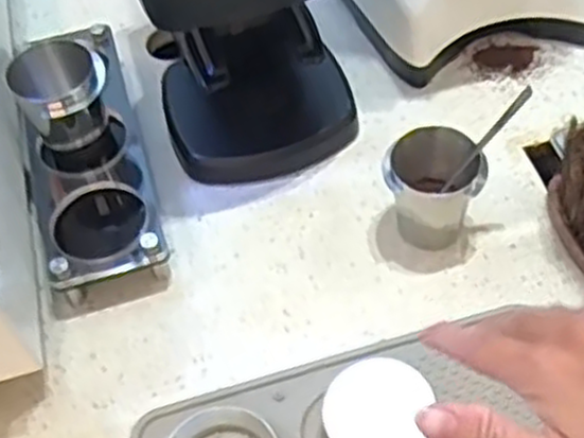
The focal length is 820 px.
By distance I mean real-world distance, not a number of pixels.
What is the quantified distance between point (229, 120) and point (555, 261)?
0.26m

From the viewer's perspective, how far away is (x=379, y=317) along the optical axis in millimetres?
526

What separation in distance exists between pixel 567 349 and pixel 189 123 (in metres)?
0.37

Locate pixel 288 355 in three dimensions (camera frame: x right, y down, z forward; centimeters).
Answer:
(-0.2, 8.6, 51.6)

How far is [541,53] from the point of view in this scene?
651 mm

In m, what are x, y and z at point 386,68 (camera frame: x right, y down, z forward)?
(0.074, -0.118, 0.649)

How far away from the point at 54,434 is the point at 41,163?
0.19 metres

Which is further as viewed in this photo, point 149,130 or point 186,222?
point 149,130

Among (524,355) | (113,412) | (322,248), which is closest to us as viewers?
(524,355)

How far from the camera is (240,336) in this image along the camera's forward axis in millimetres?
527

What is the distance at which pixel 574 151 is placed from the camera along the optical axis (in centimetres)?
49.9

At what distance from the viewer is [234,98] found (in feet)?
2.04

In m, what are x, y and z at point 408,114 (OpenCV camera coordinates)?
(0.089, -0.080, 0.628)

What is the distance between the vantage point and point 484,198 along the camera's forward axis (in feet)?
1.87

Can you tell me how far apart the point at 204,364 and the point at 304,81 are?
23.1cm

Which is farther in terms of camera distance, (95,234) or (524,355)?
(95,234)

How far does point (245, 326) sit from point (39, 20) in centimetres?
35.7

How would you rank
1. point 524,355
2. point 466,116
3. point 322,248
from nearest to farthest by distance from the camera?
1. point 524,355
2. point 322,248
3. point 466,116

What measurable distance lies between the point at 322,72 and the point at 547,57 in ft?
0.60

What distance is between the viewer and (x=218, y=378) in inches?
20.15

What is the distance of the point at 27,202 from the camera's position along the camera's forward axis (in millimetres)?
559

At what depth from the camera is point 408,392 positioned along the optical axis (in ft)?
1.49

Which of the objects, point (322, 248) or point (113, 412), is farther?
point (322, 248)
